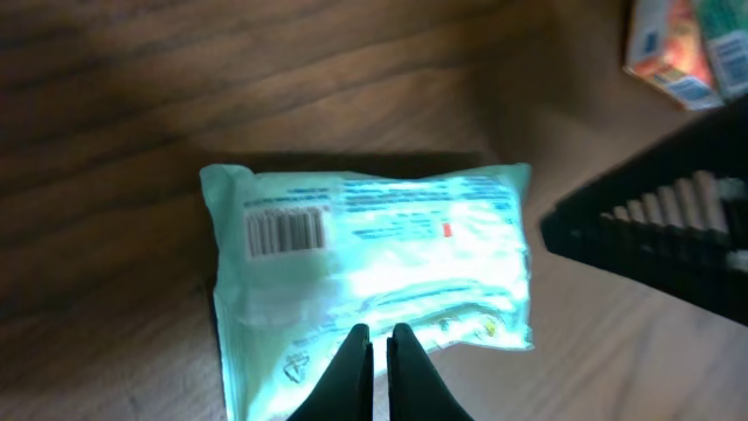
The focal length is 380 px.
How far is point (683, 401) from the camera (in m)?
0.235
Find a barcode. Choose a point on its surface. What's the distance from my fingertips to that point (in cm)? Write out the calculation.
Where the fingertips would meet: at (373, 345), depth ≈ 9.5 cm
Barcode: at (286, 229), depth ≈ 11.5 cm
Ahead = object depth − fingertip depth = 11.5 − 9.5 = 2.0 cm
Right of the fingertips ≈ -2.6 cm
Down from the fingertips ≈ -2.8 cm
Straight-line distance = √(ahead² + right² + down²) = √(2.0² + (-2.6)² + (-2.8)²) = 4.3 cm
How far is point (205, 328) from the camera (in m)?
0.126
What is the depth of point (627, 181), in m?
0.120
